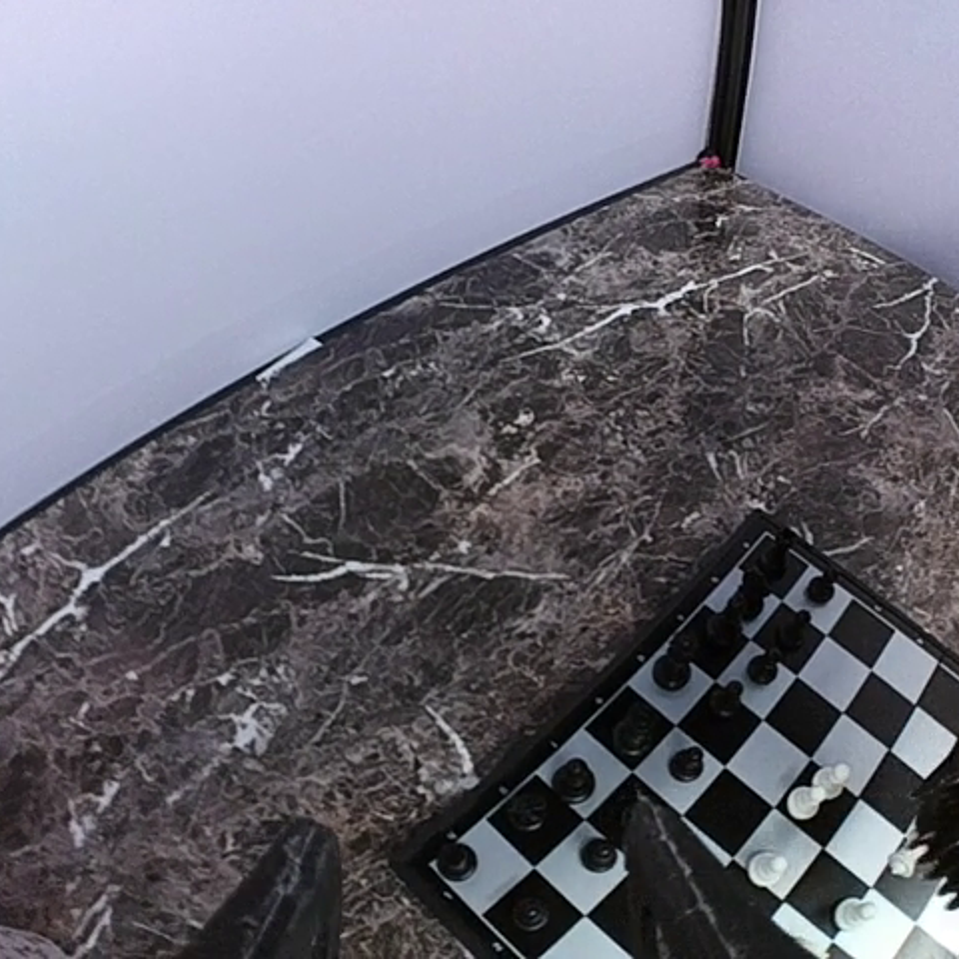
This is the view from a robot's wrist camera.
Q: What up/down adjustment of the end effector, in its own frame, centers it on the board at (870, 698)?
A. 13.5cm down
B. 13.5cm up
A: A
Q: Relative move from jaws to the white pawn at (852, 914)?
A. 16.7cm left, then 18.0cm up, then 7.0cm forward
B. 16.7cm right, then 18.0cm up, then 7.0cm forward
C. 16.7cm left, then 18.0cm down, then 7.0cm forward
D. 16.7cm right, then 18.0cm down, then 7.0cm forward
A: D
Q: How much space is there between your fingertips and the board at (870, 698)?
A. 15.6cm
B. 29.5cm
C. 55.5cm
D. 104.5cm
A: B
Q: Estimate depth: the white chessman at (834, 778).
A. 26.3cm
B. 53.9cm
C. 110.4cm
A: A
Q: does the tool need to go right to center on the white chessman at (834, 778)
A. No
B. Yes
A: B
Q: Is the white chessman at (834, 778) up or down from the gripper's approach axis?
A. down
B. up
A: A
